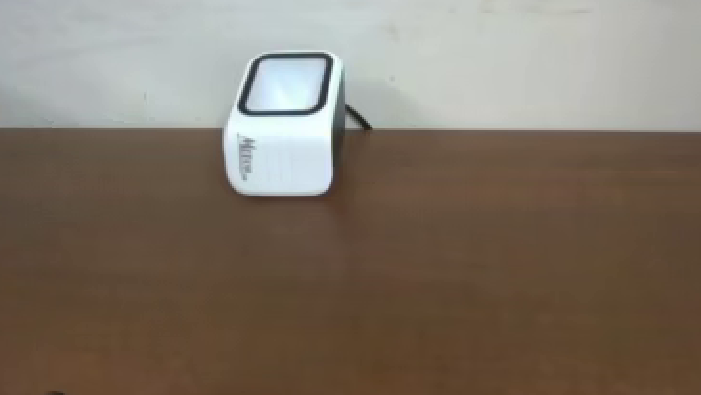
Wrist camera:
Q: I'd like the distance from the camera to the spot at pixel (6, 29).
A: 67.2 centimetres
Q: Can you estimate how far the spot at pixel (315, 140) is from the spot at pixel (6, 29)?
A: 39.9 centimetres
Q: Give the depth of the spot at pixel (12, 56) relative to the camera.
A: 68.6 centimetres
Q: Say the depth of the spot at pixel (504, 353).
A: 34.4 centimetres
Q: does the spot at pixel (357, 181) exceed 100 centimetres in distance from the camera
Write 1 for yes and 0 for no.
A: 0
